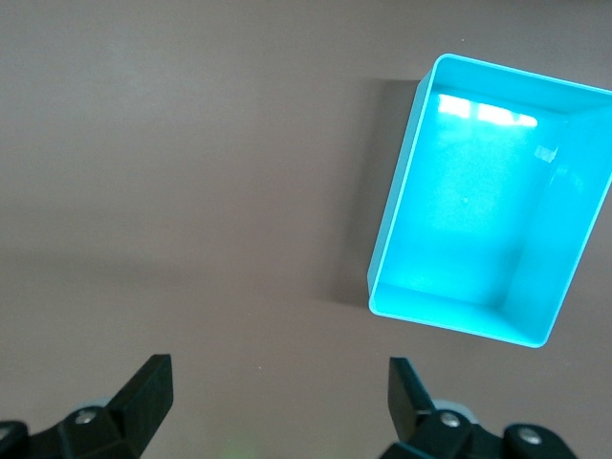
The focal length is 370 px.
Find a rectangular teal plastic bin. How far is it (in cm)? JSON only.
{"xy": [500, 185], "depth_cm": 53.4}
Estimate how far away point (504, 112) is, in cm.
51.1
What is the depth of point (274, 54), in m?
0.504
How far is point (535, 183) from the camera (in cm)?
53.1
